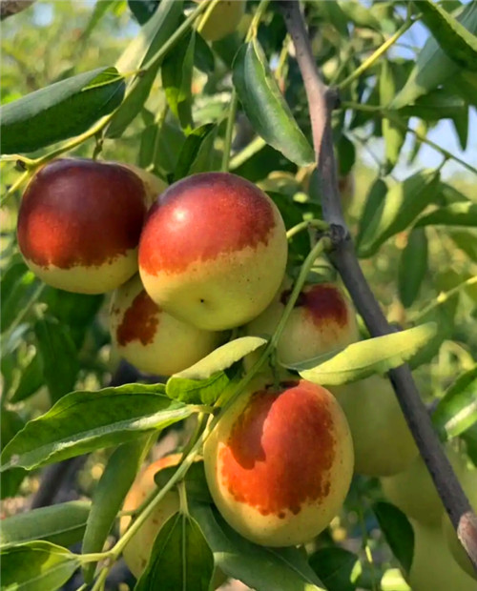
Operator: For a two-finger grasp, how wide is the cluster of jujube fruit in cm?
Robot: ~7.8 centimeters
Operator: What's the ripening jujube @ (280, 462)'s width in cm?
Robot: ~3.4 centimeters
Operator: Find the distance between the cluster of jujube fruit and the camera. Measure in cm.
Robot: ~30.7 centimeters
